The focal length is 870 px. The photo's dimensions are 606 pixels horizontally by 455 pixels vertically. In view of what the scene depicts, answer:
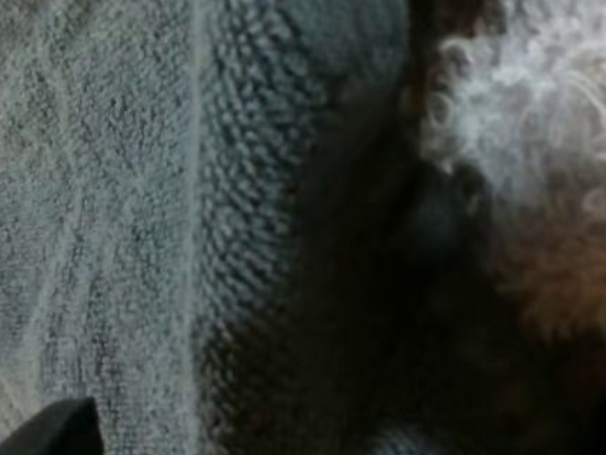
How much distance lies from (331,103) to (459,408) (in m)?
0.04

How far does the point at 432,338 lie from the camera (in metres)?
0.11

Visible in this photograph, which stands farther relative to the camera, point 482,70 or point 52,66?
point 52,66

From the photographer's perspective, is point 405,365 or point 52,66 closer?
point 405,365

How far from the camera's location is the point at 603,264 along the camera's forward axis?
10.1cm

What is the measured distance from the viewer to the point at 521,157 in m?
0.10

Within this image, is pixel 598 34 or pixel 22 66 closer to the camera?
pixel 598 34

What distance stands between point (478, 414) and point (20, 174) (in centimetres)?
12.9

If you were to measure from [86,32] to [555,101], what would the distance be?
3.70 inches

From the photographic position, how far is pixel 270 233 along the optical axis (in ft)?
0.36

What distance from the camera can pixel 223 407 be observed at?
0.12m

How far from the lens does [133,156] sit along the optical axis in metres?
0.15

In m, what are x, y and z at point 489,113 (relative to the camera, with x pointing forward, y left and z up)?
(0.107, -0.023, 0.014)

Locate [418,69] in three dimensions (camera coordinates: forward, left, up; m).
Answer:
(0.114, -0.015, 0.021)

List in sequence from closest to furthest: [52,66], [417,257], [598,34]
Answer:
[598,34]
[417,257]
[52,66]

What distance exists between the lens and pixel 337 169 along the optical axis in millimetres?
108

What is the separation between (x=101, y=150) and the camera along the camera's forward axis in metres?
0.17

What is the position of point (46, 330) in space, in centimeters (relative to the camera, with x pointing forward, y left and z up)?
(19.4, 5.7, -2.3)

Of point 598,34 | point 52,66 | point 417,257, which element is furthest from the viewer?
point 52,66

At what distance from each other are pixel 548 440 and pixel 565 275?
2.1cm

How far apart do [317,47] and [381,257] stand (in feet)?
0.10

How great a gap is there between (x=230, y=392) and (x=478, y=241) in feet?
0.13

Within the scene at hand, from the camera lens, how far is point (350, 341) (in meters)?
0.11
